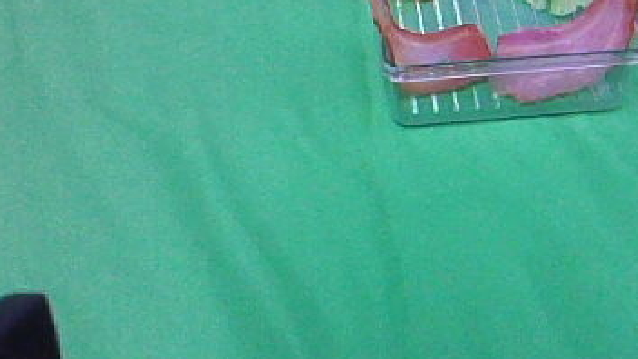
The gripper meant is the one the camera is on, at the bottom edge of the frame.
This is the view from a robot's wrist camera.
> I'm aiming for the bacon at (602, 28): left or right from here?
Right.
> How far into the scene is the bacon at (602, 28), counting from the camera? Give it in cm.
48.2 centimeters.
